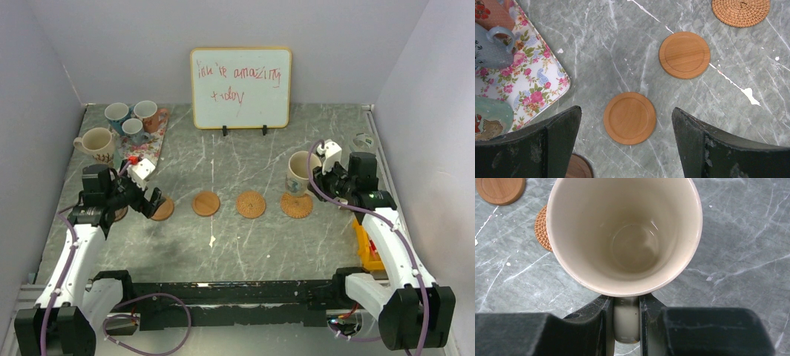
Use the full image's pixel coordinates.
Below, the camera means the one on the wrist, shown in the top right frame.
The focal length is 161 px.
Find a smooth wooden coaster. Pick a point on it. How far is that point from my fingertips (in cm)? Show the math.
Where the fingertips would meet: pixel (625, 108), depth ~ 14.9 cm
Smooth wooden coaster: pixel (629, 118), depth ~ 27.5 cm
Ahead = object depth - fingertip depth = 27.5 - 14.9 = 12.6 cm
Right of the fingertips ~ 0.3 cm
Down from the fingertips ~ 3.1 cm
Distance = sqrt(ahead**2 + right**2 + down**2) = sqrt(12.6**2 + 0.3**2 + 3.1**2) = 13.0 cm
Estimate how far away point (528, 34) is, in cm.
33.7
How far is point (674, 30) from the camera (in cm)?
30.5
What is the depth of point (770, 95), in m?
0.263
